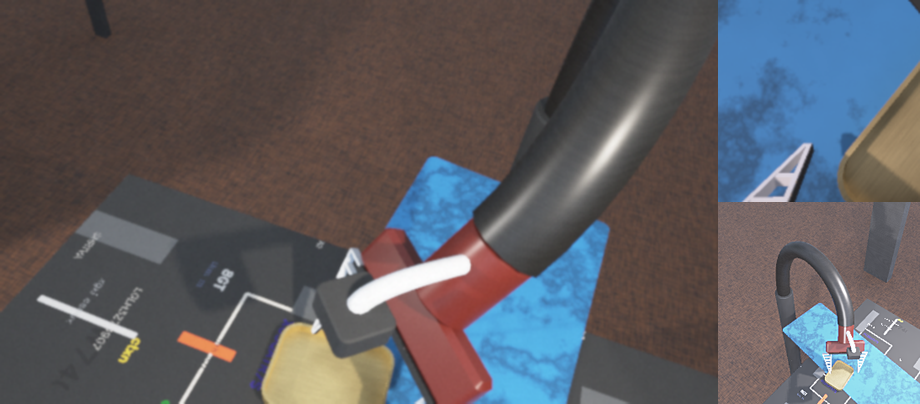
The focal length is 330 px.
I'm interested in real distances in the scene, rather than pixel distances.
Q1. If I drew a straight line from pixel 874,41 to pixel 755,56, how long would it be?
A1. Approx. 64 millimeters

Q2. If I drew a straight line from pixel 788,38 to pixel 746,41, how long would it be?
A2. Approx. 22 millimeters

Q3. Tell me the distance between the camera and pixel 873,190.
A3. Approx. 169 millimeters

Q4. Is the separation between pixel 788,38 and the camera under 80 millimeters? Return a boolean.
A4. False

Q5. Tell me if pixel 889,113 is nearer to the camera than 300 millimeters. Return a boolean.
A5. True

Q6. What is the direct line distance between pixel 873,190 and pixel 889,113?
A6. Approx. 40 millimeters

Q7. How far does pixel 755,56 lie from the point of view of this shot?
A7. Approx. 189 millimeters

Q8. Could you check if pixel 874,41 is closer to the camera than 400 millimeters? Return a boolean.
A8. True

